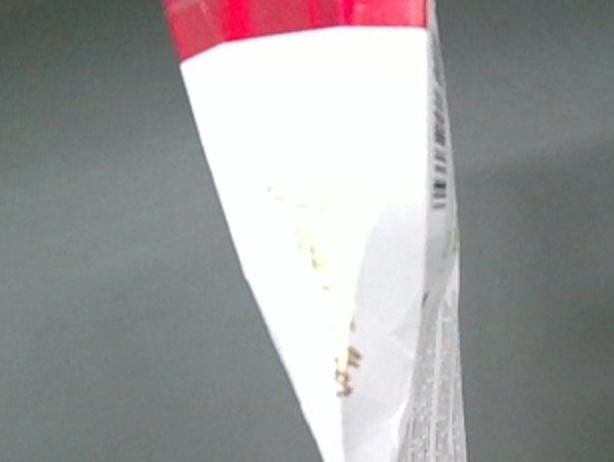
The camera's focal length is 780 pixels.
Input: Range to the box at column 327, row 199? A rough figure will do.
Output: Somewhere near 13 cm.
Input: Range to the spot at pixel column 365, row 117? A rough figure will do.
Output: Somewhere near 13 cm.
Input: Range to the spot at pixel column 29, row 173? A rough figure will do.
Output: Somewhere near 48 cm.
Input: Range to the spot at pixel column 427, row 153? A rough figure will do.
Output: Somewhere near 13 cm.
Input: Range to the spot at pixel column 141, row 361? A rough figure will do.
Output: Somewhere near 47 cm.
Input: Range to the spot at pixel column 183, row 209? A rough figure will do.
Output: Somewhere near 46 cm.
